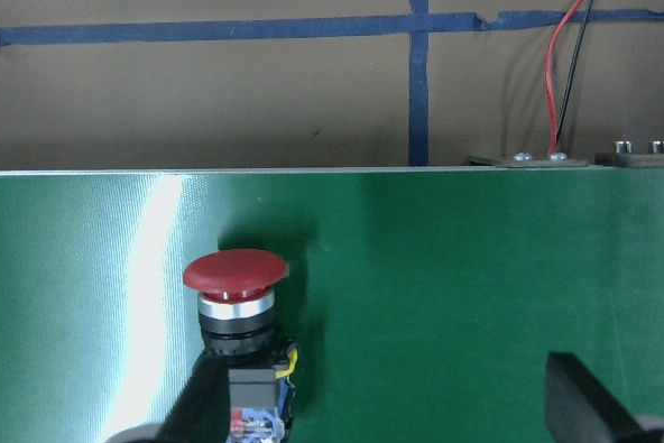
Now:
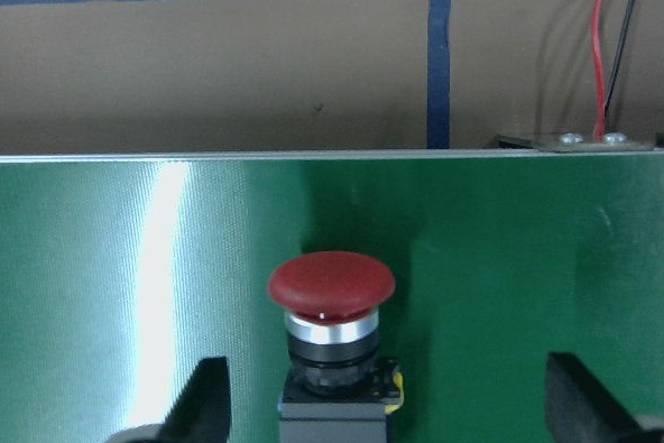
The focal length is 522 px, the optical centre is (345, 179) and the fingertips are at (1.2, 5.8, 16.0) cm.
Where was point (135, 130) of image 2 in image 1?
[155, 150]
